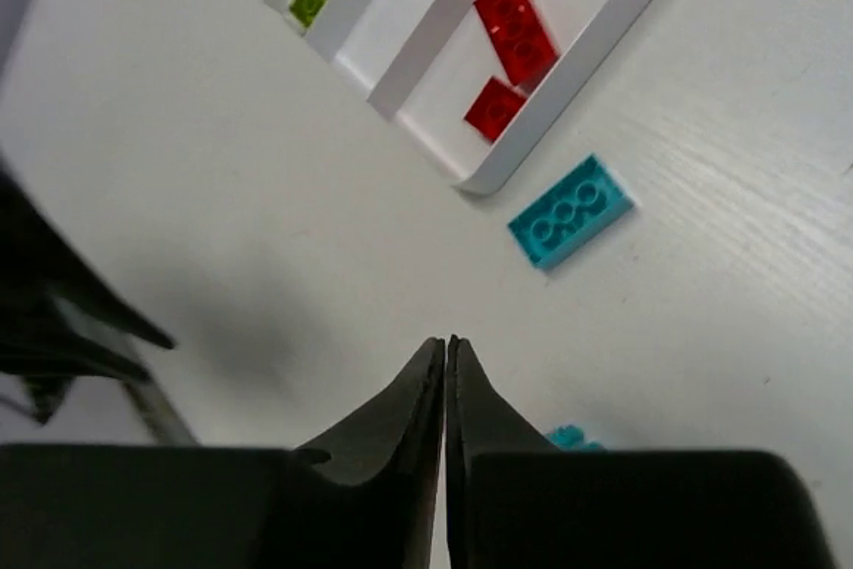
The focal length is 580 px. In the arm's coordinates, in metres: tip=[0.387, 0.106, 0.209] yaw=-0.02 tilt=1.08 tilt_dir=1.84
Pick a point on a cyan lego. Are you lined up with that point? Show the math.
Cyan lego: pixel (570, 213)
Spot straight below the gripper: (626, 357)
Gap right in the image ~ -0.026 m
Gap up in the image ~ 0.081 m
Image right, in the arm's axes = (cos(yaw), sin(yaw)) = (cos(-0.02), sin(-0.02)) = (1.000, -0.020)
Image up, in the arm's axes = (-sin(yaw), cos(yaw)) = (0.020, 1.000)
Move = gap right * image right + gap up * image up = -0.026 * (1.000, -0.020) + 0.081 * (0.020, 1.000) = (-0.024, 0.082) m
Target = tip + move = (0.387, 0.106) + (-0.024, 0.082) = (0.363, 0.188) m
Length of the move = sqrt((-0.024)**2 + 0.082**2) = 0.085 m
Lined up (within 0.02 m)? 0.085 >= 0.02, so no
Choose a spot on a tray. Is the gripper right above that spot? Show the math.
Tray: pixel (442, 31)
Spot straight below the gripper: (626, 357)
Gap right in the image ~ -0.110 m
Gap up in the image ~ 0.213 m
Image right, in the arm's axes = (cos(yaw), sin(yaw)) = (cos(-0.02), sin(-0.02)) = (1.000, -0.020)
Image up, in the arm's axes = (-sin(yaw), cos(yaw)) = (0.020, 1.000)
Move = gap right * image right + gap up * image up = -0.110 * (1.000, -0.020) + 0.213 * (0.020, 1.000) = (-0.106, 0.215) m
Target = tip + move = (0.387, 0.106) + (-0.106, 0.215) = (0.281, 0.321) m
Length of the move = sqrt((-0.106)**2 + 0.215**2) = 0.240 m
Lined up (within 0.02 m)? 0.240 >= 0.02, so no
